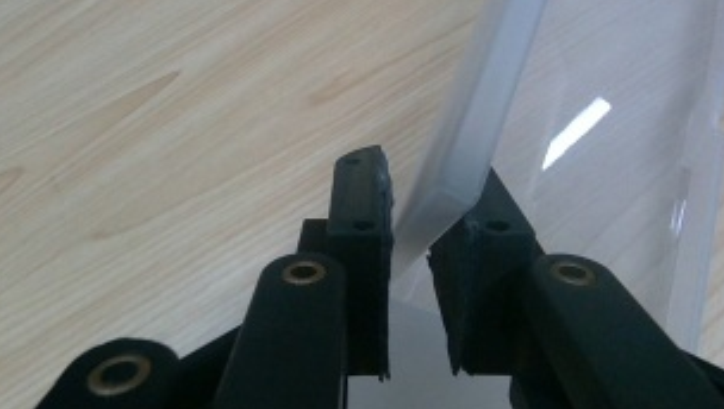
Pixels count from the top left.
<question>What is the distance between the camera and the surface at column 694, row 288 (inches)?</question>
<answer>5.5 in</answer>
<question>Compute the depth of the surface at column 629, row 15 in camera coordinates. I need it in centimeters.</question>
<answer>18.4 cm</answer>
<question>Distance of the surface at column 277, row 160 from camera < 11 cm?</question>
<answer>No</answer>
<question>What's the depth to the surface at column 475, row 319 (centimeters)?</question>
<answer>8.2 cm</answer>
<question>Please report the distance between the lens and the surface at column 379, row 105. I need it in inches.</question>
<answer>7.4 in</answer>
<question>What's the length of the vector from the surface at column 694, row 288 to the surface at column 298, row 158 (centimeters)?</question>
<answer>12.6 cm</answer>
